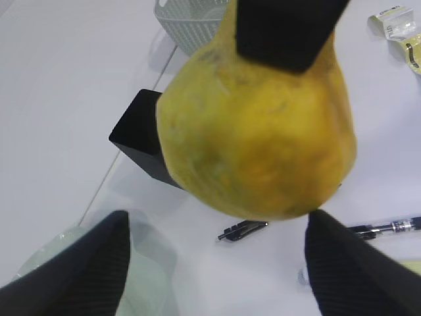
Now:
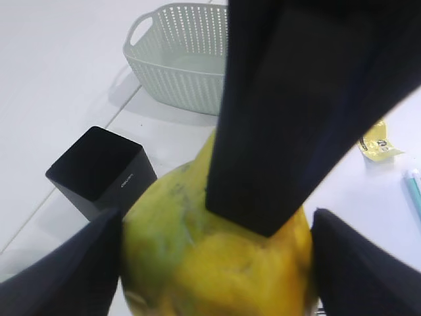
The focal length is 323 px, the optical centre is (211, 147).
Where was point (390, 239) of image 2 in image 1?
out of view
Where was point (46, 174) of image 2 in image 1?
[109, 138]
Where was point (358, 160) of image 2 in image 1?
[411, 79]
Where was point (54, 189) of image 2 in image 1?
[118, 153]
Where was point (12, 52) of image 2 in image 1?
[55, 39]
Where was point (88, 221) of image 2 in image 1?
[152, 178]
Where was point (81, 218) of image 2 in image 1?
[145, 176]
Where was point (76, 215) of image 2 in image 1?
[141, 174]
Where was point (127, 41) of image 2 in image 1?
[157, 3]
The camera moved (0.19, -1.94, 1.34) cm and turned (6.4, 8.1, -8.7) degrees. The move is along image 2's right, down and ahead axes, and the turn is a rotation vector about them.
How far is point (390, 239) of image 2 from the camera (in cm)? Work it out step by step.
Match in image 1: out of view, so can't triangulate
Estimated depth ≈ 34.4 cm
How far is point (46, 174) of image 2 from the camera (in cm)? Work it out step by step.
Match in image 1: (109, 138)
Lens distortion: small
With the camera's turn undone = (109, 138) rotated by (-6.4, -8.1, 8.7) degrees = (56, 155)
Shift in y = 155 - 174 = -19 px
Pixels from centre = 155 - 147 = 8 px
Depth = (focal length · move down - pixels from centre · move ahead) / shift = (323 · (-1.94) - 8 · 1.34) / (-19) = (-626.62 - 10.72) / (-19) = -637.34 / (-19) = 33.5 cm
